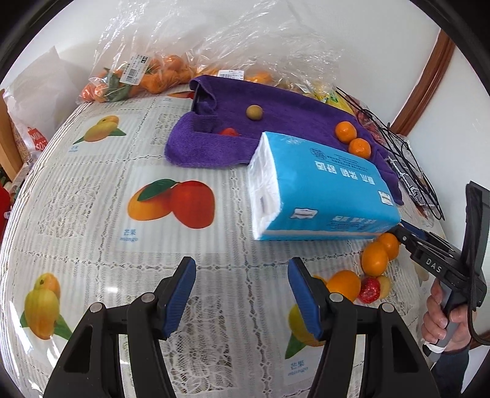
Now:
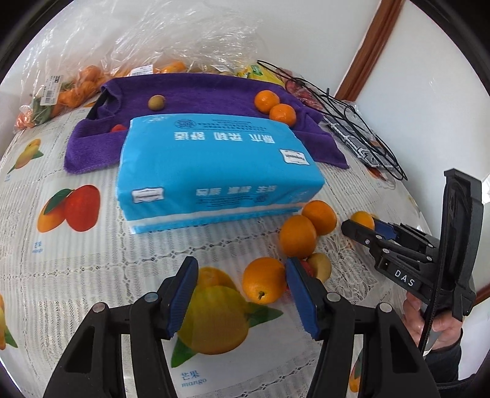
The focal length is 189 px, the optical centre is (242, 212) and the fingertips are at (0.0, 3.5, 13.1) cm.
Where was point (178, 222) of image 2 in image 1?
[302, 236]
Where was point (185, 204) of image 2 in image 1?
[319, 224]
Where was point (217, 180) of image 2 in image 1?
[349, 211]
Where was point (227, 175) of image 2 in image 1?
[354, 208]
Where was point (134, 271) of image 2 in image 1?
[257, 274]
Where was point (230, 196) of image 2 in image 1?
[349, 223]
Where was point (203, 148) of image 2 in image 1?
[337, 181]
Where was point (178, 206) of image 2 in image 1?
[314, 225]
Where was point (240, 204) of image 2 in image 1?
[348, 229]
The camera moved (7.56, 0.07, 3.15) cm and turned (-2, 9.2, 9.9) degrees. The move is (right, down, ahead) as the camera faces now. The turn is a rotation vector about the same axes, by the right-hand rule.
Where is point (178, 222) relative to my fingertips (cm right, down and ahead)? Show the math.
Same point in image 1: (302, 236)
Lens distortion: small
Corrected for the turn = (302, 236) rotated by (2, -9.2, -9.9) degrees = (272, 221)
Disparity in x = 272 - 178 = 94 px
Pixels from centre = 272 - 242 = 30 px
Depth = (focal length * move right - pixels from centre * move ahead) / disparity = (189 * 7.56 - 30 * 3.15) / 94 = (1428.84 - 94.5) / 94 = 1334.34 / 94 = 14.2 cm
Right of the camera ≈ -5.0 cm
Down from the camera ≈ 0.7 cm
From the fingertips = (right, down, depth) - fingertips = (-5.0, 0.7, 14.2) - (0.0, 3.5, 13.1) = (-5.0, -2.8, 1.1) cm
Between the fingers? no
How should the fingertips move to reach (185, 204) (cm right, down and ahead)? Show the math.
Same point in image 1: (319, 224)
Lens distortion: too large to triangulate
Estimated depth ≈ 11.8 cm
Right of the camera = (x - centre x) * depth / focal length = (185 - 242) * 11.8 / 189 = -3.6 cm
Down from the camera = (y - centre y) * depth / focal length = (204 - 212) * 11.8 / 189 = -0.5 cm
From the fingertips = (right, down, depth) - fingertips = (-3.6, -0.5, 11.8) - (0.0, 3.5, 13.1) = (-3.6, -4.0, -1.3) cm
Between the fingers? no
